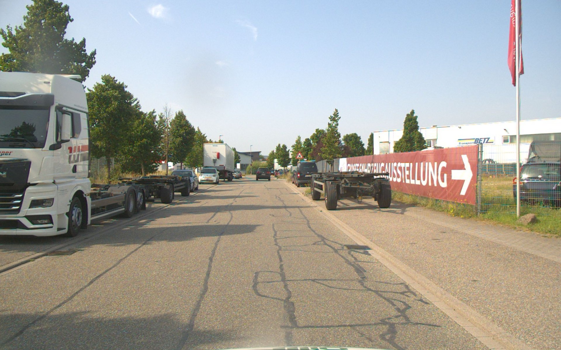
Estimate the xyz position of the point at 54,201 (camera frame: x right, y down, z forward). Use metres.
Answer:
(-4.93, 0.61, 10.08)

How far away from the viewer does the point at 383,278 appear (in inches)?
274

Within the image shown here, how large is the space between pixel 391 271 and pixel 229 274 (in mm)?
2538

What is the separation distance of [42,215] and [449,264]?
8.17 metres

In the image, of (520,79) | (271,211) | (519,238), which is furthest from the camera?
(271,211)

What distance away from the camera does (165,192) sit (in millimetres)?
21770

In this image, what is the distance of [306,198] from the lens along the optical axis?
24552mm

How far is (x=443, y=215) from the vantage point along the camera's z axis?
14292 mm

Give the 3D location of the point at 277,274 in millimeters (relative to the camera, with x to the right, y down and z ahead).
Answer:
(-110, 1470, 7120)

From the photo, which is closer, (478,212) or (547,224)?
(547,224)

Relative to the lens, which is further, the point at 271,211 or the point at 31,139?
the point at 271,211

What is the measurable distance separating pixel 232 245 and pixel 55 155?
4295 millimetres

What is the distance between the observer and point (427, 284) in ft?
21.3

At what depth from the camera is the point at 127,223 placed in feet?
48.3

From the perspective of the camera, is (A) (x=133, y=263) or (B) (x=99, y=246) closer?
(A) (x=133, y=263)

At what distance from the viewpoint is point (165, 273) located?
7.28 metres

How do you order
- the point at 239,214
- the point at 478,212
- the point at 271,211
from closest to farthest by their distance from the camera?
the point at 478,212 < the point at 239,214 < the point at 271,211

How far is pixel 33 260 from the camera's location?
8.87m

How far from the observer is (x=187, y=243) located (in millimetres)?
10110

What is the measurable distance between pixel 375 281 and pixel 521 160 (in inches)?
313

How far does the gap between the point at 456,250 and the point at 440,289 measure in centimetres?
276

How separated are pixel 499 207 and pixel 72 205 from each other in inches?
453

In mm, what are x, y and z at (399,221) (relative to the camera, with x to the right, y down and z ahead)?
(3244, 1321, 13338)
